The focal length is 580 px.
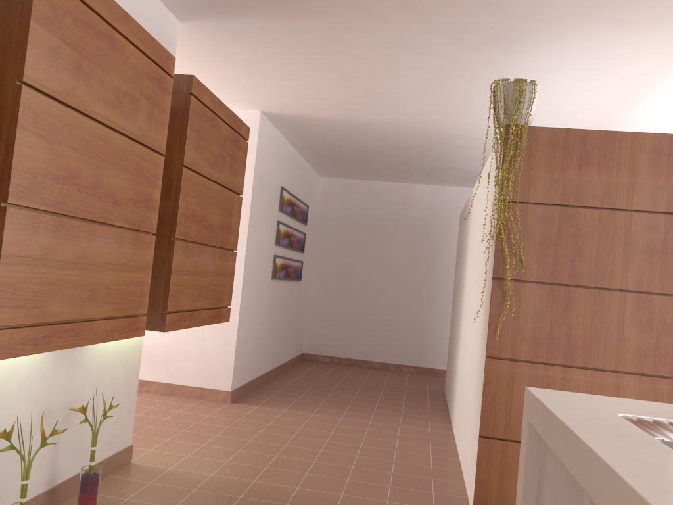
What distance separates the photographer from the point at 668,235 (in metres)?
2.87

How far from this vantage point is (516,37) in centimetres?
312

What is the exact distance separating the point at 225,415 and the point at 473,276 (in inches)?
84.4

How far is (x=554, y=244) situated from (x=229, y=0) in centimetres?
208

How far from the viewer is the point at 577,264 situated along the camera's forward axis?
2925 mm

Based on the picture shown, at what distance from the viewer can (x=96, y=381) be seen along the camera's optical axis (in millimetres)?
2814

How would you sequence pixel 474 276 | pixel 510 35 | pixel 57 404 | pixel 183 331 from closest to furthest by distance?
pixel 57 404, pixel 510 35, pixel 474 276, pixel 183 331

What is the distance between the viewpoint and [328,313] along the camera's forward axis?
309 inches

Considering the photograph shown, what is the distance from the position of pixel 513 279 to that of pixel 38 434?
7.54ft

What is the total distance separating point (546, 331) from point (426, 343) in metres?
4.78

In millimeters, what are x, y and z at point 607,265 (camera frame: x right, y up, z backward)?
(1351, -64, -2904)

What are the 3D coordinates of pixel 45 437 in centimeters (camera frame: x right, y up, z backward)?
(-107, -68, -215)

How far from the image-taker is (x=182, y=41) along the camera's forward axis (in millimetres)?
3623

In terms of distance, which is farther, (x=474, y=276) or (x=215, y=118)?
(x=474, y=276)

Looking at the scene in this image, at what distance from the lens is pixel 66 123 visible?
1816 mm

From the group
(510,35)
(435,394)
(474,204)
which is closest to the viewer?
(510,35)

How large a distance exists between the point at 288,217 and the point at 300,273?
3.46 ft

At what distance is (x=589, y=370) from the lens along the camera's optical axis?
2.88 metres

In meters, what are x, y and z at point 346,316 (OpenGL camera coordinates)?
(0.14, -0.86, -7.81)

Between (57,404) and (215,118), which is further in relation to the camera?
(215,118)

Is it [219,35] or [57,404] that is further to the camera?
[219,35]

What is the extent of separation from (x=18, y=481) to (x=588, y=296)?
8.78 feet

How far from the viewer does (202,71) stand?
163 inches
